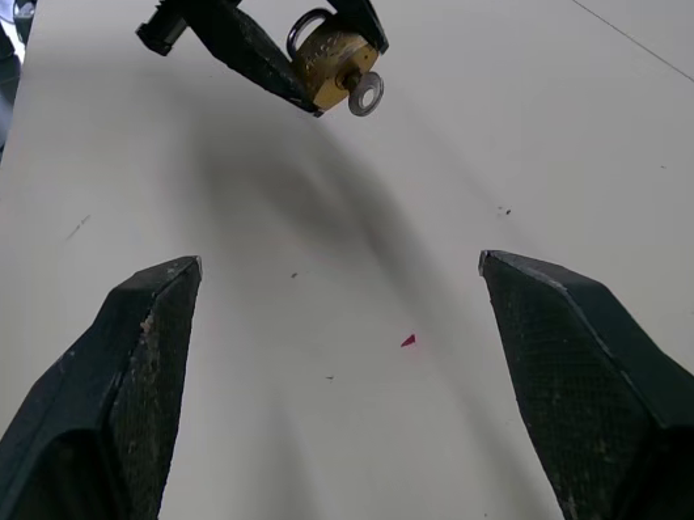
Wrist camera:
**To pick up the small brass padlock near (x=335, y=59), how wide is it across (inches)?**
1.0 in

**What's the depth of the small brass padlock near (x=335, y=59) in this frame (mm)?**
175 mm

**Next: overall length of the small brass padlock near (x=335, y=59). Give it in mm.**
45 mm

